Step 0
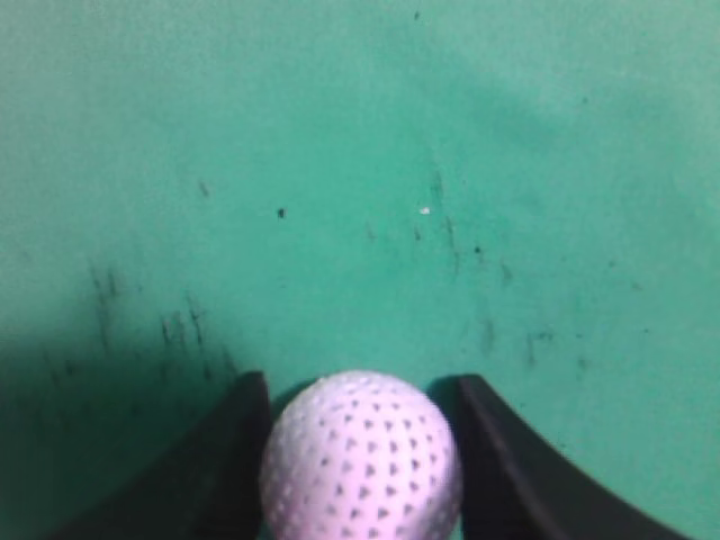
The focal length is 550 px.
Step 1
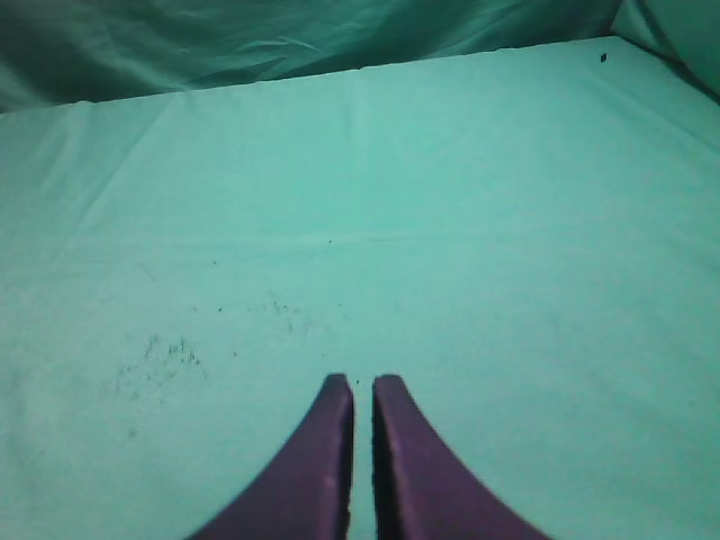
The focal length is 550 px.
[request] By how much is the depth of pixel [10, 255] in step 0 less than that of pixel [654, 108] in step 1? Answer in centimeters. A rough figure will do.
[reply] 35 cm
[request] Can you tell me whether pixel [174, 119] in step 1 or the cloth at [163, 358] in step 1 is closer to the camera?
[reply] The cloth at [163, 358] in step 1
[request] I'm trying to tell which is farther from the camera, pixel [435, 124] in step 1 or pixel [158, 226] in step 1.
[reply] Pixel [435, 124] in step 1
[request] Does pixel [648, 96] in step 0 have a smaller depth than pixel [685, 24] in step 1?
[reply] Yes
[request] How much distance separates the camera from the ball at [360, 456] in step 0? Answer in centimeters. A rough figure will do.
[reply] Around 10 cm
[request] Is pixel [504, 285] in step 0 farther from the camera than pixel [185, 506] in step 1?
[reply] No
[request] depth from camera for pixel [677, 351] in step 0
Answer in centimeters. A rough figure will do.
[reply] Around 12 cm
